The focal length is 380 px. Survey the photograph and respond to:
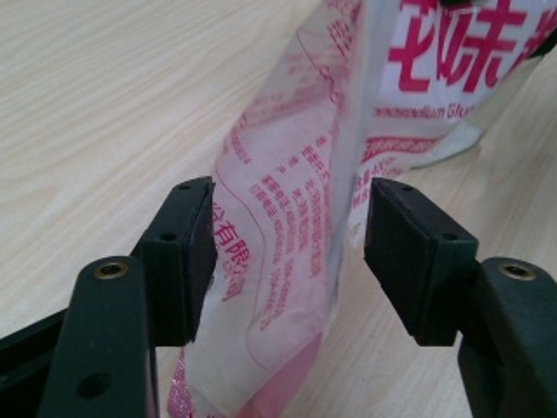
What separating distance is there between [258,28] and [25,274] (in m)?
0.236

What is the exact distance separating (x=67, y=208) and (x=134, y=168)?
0.039 m

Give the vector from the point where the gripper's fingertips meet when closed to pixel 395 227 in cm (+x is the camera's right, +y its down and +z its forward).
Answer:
(2.2, -0.3, -2.4)

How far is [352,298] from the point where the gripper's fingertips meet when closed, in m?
0.071

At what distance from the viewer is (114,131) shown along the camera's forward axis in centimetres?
21.1

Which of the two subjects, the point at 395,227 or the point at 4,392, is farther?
the point at 395,227

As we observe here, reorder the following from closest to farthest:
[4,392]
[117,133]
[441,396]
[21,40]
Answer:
[4,392], [441,396], [117,133], [21,40]

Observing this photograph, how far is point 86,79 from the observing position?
23.5 centimetres

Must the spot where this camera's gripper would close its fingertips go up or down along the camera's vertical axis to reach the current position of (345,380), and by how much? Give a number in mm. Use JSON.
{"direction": "down", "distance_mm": 60}

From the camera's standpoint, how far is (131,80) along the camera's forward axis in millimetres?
239

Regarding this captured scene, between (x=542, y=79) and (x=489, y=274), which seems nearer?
(x=489, y=274)

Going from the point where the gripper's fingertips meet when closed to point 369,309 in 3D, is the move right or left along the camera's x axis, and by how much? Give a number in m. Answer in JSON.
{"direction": "right", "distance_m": 0.034}

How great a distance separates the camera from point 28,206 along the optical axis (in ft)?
0.577

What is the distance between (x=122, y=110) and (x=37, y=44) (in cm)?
9.4

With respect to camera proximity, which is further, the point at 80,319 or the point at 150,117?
the point at 150,117

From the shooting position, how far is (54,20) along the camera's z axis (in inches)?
10.67

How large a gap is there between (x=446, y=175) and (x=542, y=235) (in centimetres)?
5.8

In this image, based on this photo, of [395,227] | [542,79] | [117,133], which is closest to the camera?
[395,227]

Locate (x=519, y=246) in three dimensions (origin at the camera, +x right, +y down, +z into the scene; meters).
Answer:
(0.125, 0.019, 0.199)

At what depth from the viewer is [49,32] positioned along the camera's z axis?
0.261 meters

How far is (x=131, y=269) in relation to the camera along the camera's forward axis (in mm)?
72

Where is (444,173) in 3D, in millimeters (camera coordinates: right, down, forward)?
(97, -21, 224)

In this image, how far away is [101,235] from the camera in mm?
172

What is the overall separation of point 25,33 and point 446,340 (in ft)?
1.031

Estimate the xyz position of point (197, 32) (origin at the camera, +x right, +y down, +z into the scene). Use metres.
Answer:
(-0.061, -0.133, 0.282)

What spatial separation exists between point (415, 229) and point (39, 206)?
173 millimetres

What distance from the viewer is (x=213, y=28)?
0.287 meters
